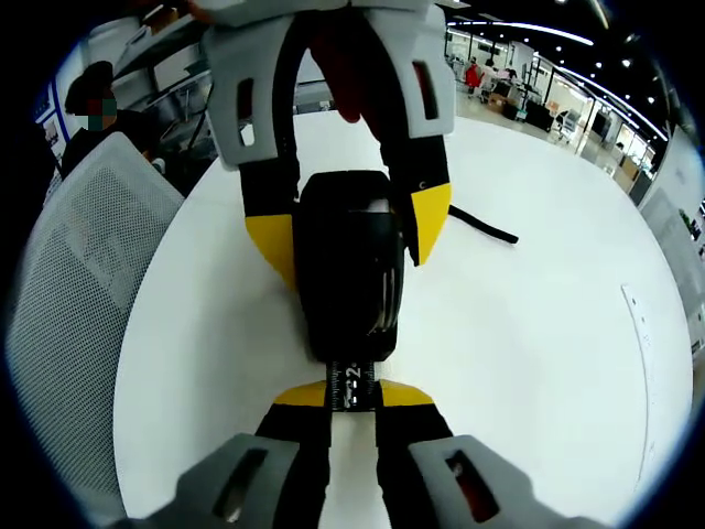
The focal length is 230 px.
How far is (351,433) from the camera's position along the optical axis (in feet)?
0.35

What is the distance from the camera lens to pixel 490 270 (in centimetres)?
16.8

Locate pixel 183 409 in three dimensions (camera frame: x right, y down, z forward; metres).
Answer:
(-0.121, 0.096, 0.107)

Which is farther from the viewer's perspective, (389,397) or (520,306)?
(520,306)

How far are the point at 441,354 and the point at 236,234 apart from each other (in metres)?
0.20

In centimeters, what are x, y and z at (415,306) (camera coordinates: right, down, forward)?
(3.9, 2.4, 15.2)

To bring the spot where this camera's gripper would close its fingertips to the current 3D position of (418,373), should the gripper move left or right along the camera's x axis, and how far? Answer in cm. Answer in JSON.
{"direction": "right", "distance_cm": 3.2}

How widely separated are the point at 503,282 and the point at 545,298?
0.05 metres

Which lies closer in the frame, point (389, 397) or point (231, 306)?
point (389, 397)

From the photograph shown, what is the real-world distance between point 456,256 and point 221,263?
7.71 inches

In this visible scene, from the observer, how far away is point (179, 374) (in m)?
0.12

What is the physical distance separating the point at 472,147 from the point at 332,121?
243mm

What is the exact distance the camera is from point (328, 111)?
394 millimetres

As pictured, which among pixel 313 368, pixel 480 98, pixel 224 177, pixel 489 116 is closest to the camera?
pixel 313 368

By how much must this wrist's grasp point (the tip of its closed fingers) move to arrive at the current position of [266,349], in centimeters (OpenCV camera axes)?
(-6.3, -1.1, 1.1)

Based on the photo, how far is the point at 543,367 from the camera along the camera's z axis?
0.392ft

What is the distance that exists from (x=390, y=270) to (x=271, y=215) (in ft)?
0.18

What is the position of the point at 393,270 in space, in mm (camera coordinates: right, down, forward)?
(14, 0, 90)

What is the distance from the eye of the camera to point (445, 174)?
9.2 centimetres

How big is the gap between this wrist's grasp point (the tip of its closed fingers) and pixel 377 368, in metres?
0.01

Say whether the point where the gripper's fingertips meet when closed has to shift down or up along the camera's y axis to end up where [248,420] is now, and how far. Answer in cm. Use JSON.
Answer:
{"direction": "down", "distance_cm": 2.9}

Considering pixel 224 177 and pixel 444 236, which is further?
pixel 224 177

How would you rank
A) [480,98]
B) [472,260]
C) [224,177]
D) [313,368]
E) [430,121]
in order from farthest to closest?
[480,98]
[224,177]
[472,260]
[313,368]
[430,121]

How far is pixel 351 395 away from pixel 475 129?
1.583 feet

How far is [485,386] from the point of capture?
119 mm

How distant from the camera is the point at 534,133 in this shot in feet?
8.30

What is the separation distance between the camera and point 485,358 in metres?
0.13
